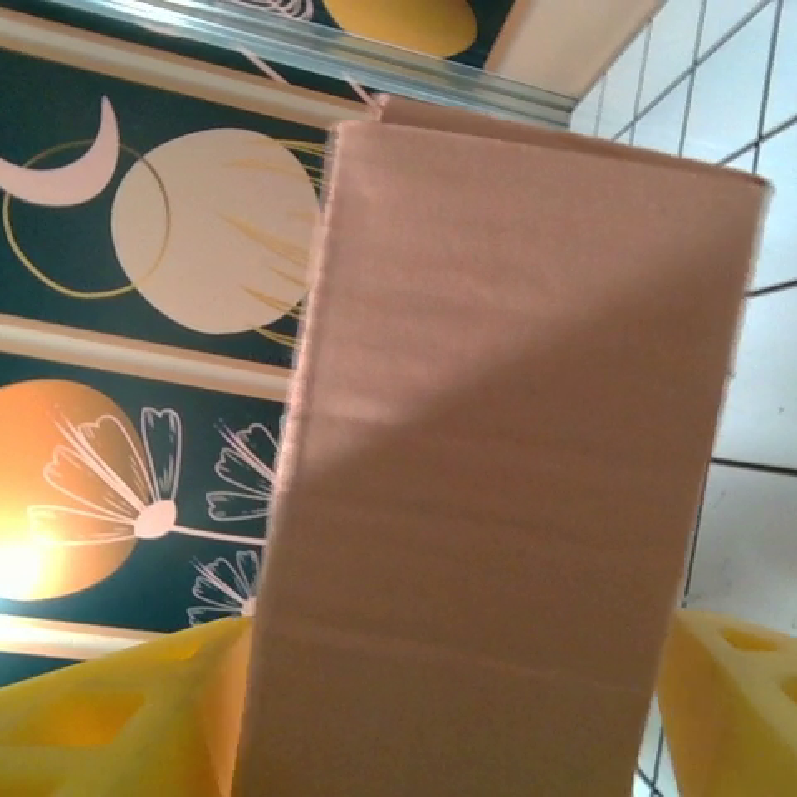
To face the paper box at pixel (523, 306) head-on, the hand should translate 0.6 cm right and 5.0 cm up.
